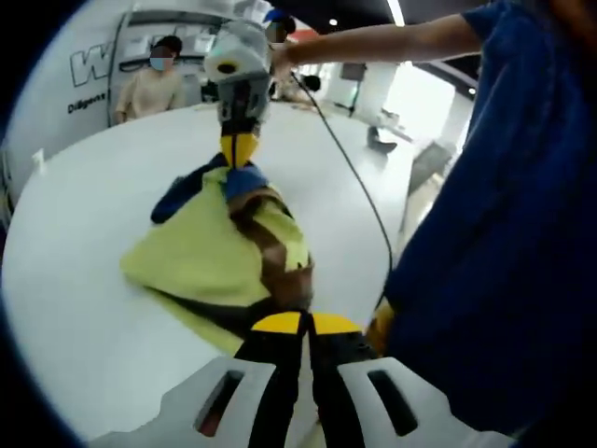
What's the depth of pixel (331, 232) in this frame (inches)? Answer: 12 in
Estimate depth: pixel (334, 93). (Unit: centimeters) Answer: 423 cm
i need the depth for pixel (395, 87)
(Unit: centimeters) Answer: 385 cm
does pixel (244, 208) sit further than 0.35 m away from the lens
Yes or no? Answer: no
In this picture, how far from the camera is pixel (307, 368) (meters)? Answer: 0.15 m
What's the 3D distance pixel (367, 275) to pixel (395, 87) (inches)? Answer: 221 in
